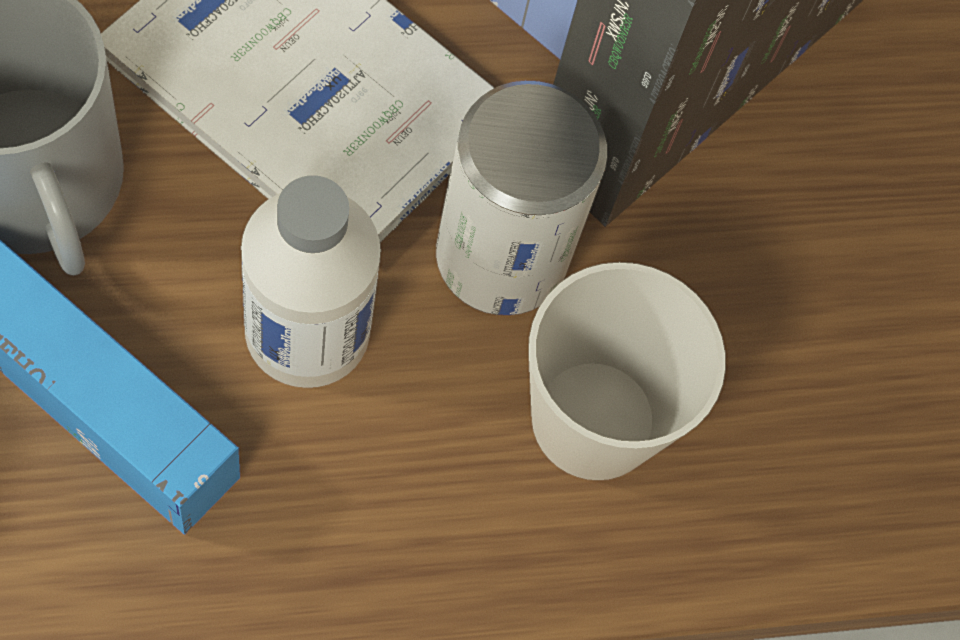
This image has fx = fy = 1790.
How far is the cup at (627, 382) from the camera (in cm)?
83.1
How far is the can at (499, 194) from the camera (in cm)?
79.4
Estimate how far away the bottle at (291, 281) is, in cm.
78.1
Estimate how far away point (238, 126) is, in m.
0.890
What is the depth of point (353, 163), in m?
0.889
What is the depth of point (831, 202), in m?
0.925
